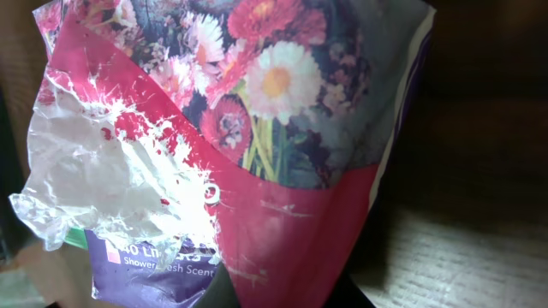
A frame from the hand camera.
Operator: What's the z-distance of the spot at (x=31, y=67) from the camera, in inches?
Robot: Depth: 12.4 in.
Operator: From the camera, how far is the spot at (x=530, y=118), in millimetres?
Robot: 69 mm, roughly.
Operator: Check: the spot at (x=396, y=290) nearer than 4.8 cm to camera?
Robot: no
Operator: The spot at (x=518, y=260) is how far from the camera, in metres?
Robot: The camera is 0.077 m from the spot at (x=518, y=260).
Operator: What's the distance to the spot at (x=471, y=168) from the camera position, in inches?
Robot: About 3.1 in from the camera.
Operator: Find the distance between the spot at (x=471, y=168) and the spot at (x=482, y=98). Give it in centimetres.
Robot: Roughly 2.0 cm.
